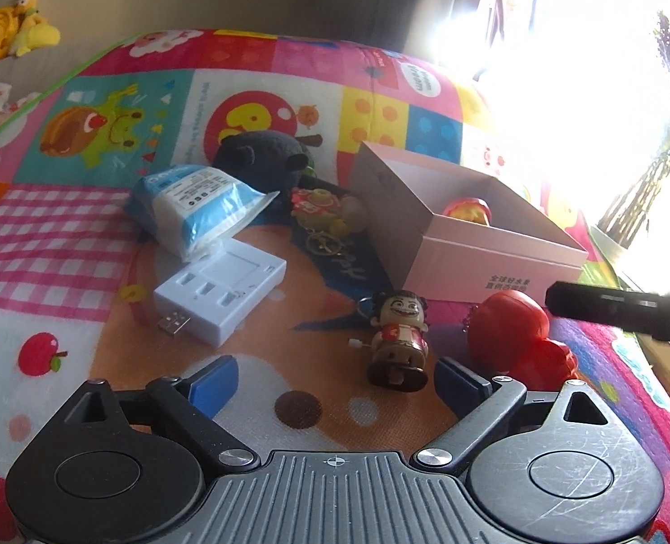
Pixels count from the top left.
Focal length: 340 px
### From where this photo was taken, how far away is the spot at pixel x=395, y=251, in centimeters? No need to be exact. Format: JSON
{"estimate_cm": 26}

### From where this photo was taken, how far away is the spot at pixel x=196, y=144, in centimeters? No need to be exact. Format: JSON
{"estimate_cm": 35}

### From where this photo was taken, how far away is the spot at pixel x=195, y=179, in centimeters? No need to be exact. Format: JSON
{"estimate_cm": 23}

